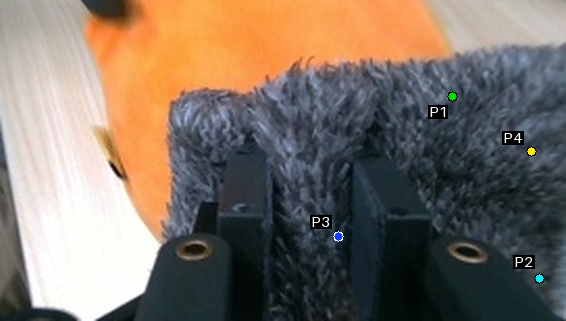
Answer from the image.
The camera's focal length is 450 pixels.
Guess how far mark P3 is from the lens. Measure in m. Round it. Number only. 0.09
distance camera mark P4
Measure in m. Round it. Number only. 0.09
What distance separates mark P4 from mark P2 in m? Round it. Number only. 0.03
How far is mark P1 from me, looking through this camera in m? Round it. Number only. 0.09
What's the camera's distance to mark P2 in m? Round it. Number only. 0.10
